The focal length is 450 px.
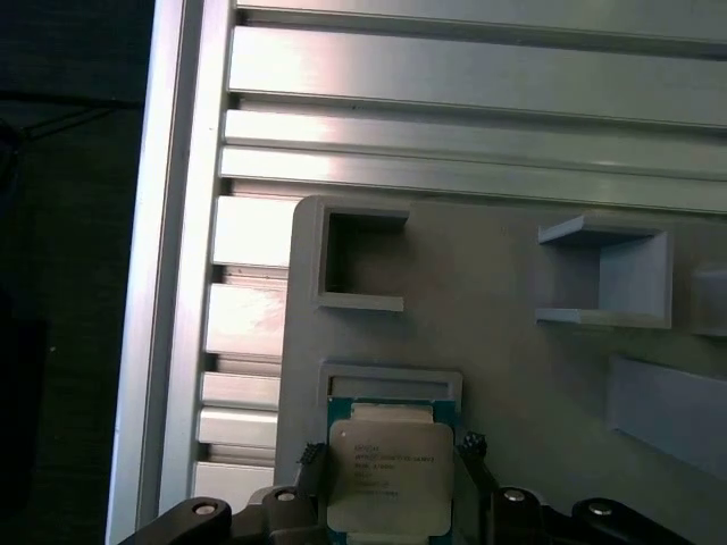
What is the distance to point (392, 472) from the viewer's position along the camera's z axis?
0.496ft

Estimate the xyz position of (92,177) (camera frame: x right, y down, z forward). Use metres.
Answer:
(-0.625, -0.234, 1.034)

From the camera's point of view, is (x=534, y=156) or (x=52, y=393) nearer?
(x=534, y=156)

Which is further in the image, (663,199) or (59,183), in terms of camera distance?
(59,183)

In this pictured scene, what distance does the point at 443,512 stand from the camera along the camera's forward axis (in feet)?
0.495

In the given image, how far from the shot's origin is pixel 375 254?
19.7cm

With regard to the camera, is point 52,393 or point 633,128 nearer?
point 633,128

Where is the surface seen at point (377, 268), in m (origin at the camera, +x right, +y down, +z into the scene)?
(0.007, -0.004, 0.196)

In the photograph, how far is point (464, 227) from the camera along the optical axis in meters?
0.197

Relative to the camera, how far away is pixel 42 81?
1.054 m

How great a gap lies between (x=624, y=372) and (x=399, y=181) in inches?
4.96

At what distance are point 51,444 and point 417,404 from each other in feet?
3.795

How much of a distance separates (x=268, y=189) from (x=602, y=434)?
0.600 feet

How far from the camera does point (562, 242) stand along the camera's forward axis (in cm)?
18.7

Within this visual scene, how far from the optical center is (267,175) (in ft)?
0.672

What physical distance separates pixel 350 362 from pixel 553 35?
17.6 cm

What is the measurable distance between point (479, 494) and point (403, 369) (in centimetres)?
6.9

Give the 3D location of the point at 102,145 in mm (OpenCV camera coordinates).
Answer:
(-603, -309, 1037)

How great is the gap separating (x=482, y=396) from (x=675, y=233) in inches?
4.42

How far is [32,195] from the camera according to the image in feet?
3.395

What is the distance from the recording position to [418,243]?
7.75 inches
